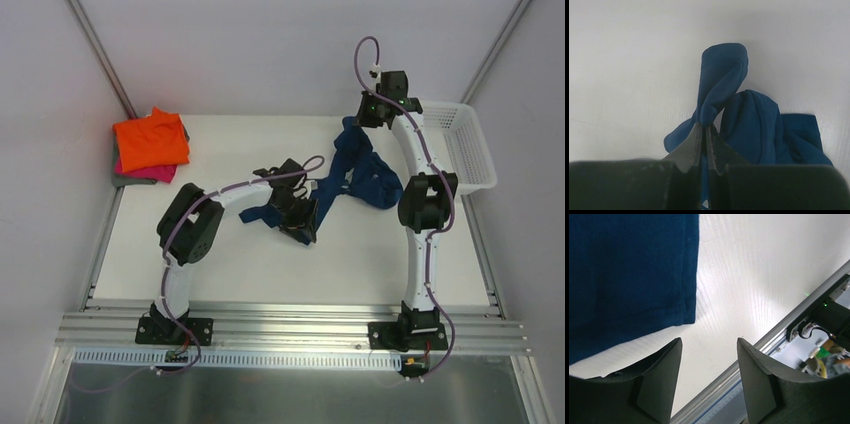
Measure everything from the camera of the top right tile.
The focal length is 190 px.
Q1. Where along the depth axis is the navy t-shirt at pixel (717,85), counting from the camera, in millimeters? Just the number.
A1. 164

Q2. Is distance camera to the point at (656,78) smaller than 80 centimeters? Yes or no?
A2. Yes.

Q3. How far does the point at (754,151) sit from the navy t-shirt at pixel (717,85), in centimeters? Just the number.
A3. 12

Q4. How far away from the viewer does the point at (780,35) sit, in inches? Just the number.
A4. 10

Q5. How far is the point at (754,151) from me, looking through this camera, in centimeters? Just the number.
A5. 25

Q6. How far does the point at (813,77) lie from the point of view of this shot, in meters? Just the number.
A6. 0.25

